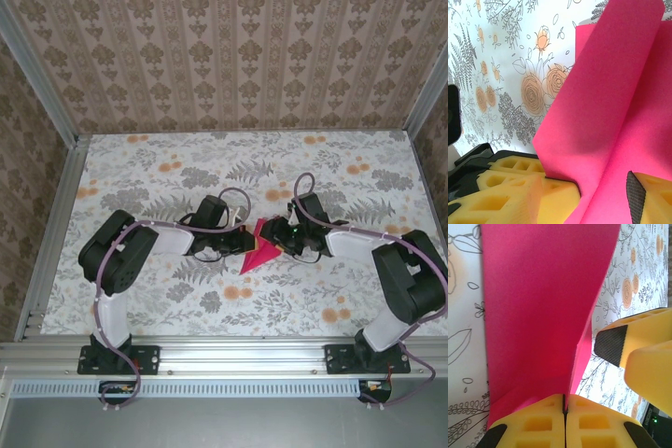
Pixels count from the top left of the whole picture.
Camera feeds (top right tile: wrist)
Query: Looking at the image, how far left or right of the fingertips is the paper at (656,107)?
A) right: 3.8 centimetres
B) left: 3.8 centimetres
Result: A
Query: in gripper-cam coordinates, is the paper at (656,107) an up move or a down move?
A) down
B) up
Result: B
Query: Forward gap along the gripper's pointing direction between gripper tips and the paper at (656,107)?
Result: 1.9 centimetres
